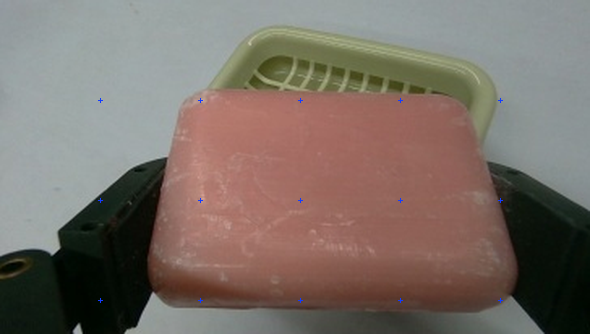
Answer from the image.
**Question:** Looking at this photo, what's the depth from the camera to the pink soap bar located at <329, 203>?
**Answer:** 7.0 centimeters

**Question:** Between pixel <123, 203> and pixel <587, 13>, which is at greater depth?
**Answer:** pixel <587, 13>

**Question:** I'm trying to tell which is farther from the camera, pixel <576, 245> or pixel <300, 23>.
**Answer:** pixel <300, 23>

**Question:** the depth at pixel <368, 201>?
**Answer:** 7.0 centimeters

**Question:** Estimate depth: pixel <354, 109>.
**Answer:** 8.3 centimeters

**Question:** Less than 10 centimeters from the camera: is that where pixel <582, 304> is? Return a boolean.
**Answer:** true

